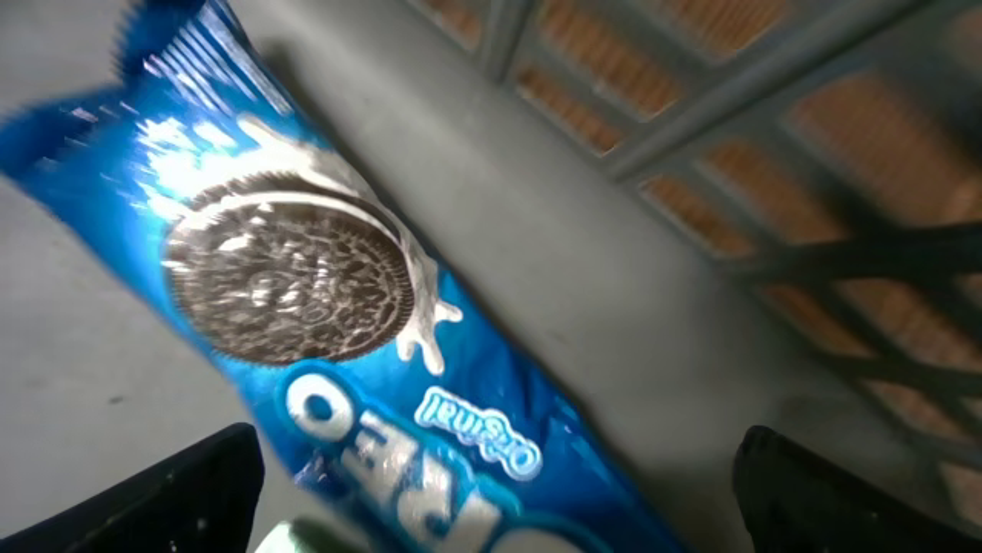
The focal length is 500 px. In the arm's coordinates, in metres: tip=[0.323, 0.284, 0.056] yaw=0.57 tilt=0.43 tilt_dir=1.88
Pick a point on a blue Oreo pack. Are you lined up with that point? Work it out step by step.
Blue Oreo pack: at (418, 421)
Going straight down, the gripper lands at: (485, 437)
Offset right in the image ~ -0.014 m
Offset up in the image ~ 0.004 m
Image right, in the arm's axes = (cos(yaw), sin(yaw)) = (cos(0.57), sin(0.57)) = (0.842, 0.540)
Image up, in the arm's axes = (-sin(yaw), cos(yaw)) = (-0.540, 0.842)
Move = offset right * image right + offset up * image up = -0.014 * (0.842, 0.540) + 0.004 * (-0.540, 0.842) = (-0.014, -0.004) m
New position = tip + move = (0.323, 0.284) + (-0.014, -0.004) = (0.309, 0.280) m
Distance to move = sqrt((-0.014)**2 + (-0.004)**2) = 0.015 m
Lined up (within 0.02 m)? 0.015 < 0.02, so yes
